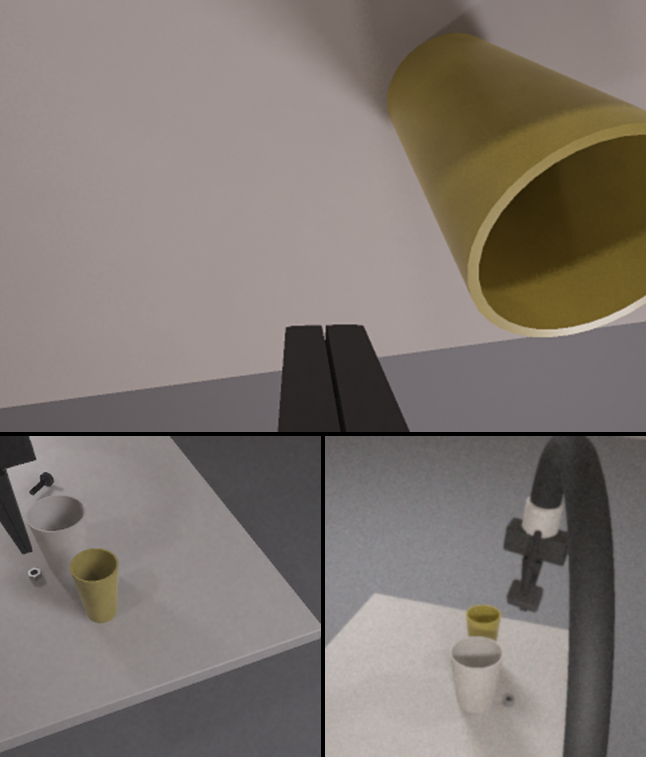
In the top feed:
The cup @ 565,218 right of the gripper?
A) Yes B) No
A
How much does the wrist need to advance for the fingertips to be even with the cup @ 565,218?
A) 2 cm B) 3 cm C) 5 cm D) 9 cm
D
